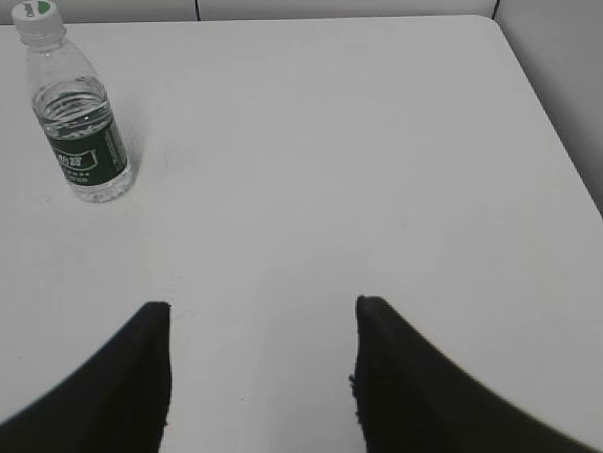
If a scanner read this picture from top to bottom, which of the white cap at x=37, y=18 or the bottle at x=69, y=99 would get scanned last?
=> the bottle
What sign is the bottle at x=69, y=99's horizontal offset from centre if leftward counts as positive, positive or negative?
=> positive
